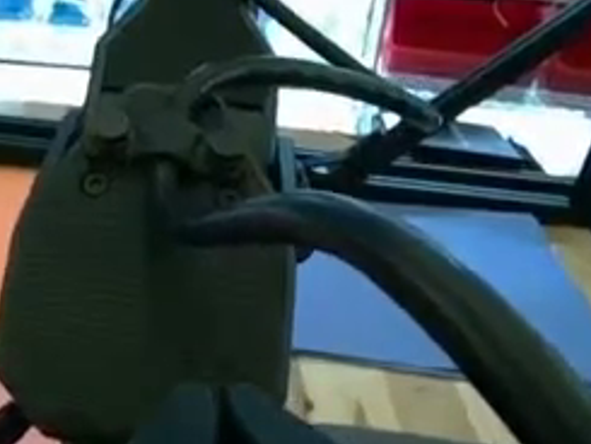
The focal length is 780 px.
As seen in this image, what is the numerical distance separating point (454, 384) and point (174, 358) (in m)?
0.359

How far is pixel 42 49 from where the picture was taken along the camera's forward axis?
9.807 feet

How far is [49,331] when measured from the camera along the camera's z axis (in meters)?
0.155

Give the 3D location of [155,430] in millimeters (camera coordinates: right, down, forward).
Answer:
(-15, 23, 84)

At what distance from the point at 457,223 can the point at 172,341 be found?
21.45 inches

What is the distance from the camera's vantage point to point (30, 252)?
0.160 meters

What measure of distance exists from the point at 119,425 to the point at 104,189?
5.2cm

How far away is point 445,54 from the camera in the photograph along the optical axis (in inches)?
95.93

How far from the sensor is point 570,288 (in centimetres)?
61.6

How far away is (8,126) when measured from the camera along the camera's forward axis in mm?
702

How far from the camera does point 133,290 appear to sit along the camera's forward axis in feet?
0.531

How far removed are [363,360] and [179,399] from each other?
1.334 feet

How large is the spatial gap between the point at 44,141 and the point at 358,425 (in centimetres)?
40.4

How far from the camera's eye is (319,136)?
30.91 inches

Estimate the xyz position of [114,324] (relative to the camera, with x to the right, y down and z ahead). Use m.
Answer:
(-0.038, 0.021, 0.158)

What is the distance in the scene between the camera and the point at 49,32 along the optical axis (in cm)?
299.8

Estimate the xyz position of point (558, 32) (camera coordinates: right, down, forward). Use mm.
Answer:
(204, -149, 688)

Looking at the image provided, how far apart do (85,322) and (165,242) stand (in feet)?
0.080
